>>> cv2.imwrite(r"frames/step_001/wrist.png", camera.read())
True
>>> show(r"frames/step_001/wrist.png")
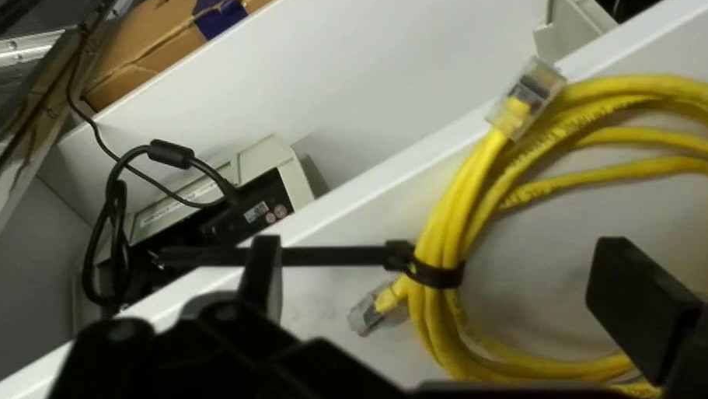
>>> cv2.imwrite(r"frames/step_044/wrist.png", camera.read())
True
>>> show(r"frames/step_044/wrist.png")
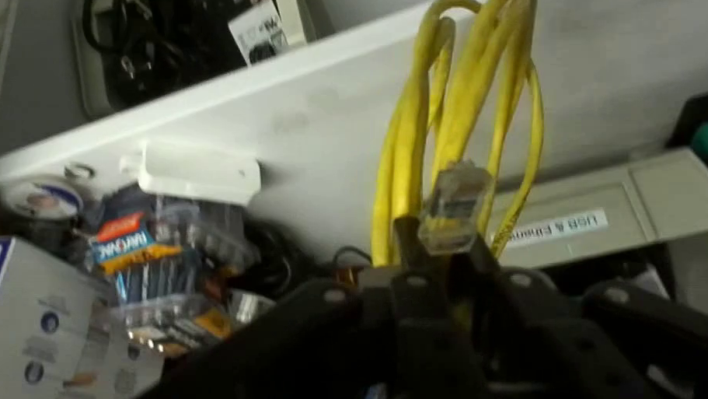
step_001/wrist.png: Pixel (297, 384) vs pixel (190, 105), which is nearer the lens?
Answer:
pixel (297, 384)
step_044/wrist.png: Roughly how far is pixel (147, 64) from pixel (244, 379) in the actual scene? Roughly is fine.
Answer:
approx. 0.49 m
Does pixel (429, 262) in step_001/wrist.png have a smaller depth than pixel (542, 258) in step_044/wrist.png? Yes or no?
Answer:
yes
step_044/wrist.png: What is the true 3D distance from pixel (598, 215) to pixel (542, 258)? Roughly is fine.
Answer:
approx. 0.05 m
